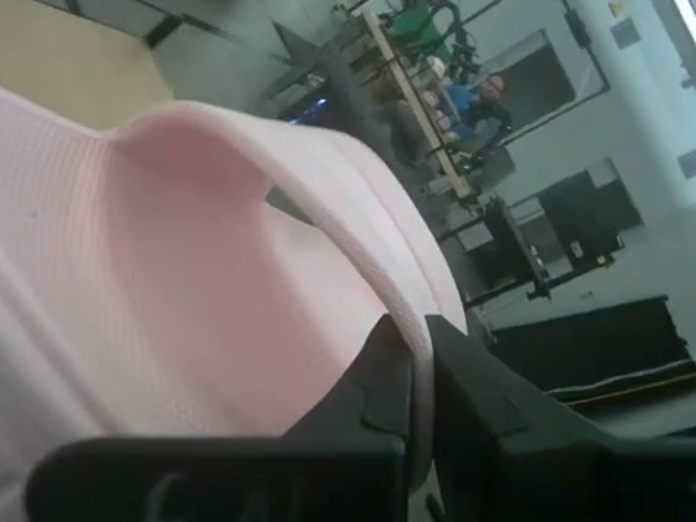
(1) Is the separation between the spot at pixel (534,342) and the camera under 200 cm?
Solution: nope
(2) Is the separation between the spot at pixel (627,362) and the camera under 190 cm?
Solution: nope
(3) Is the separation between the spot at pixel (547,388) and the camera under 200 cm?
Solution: nope
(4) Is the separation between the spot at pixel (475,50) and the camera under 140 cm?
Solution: nope
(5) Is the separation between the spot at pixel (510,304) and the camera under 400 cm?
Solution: nope
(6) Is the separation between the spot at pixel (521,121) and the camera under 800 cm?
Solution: yep
